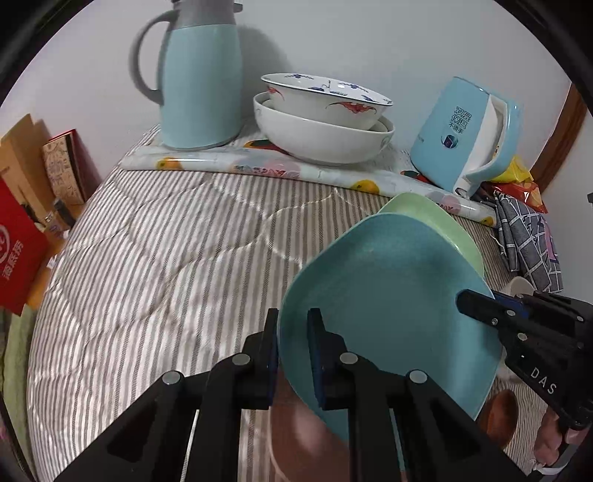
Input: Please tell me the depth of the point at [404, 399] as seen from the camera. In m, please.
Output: 0.062 m
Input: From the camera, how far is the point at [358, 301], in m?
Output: 0.137 m
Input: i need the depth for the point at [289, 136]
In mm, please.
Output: 223 mm
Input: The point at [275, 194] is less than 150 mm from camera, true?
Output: No
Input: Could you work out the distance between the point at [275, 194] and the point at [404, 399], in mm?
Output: 228 mm
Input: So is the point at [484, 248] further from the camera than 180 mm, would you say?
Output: Yes
